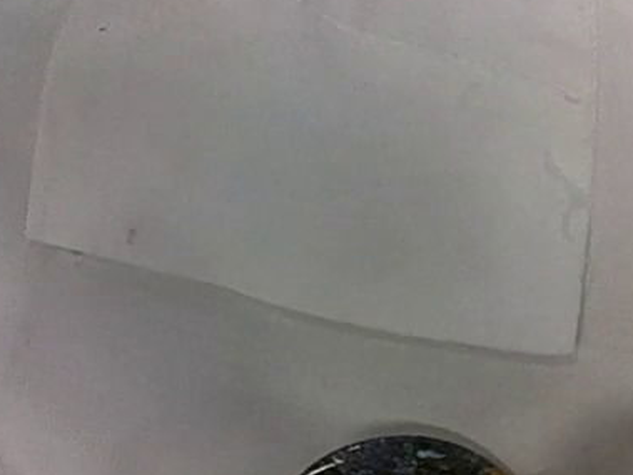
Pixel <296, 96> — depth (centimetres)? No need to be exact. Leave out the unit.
10
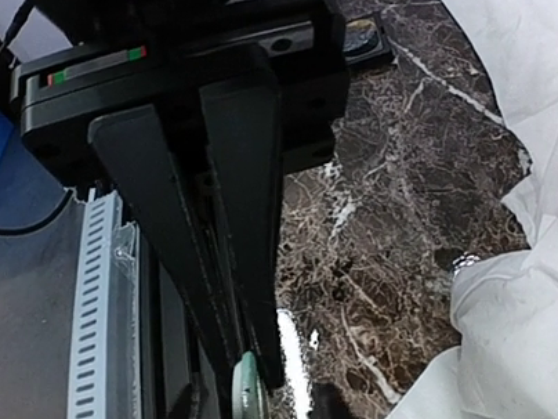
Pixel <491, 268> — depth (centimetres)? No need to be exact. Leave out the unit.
19
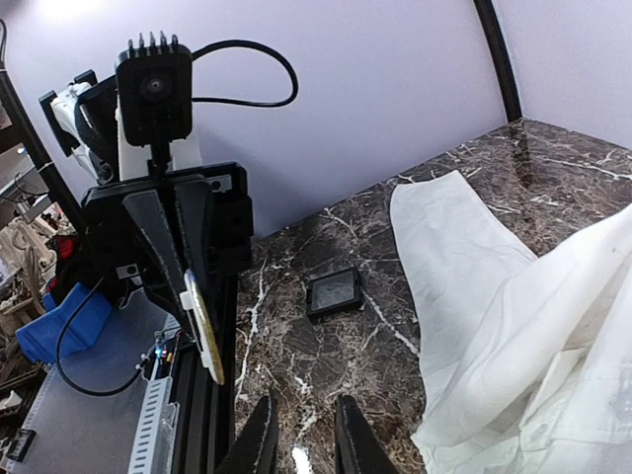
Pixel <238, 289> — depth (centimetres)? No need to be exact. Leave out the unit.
55
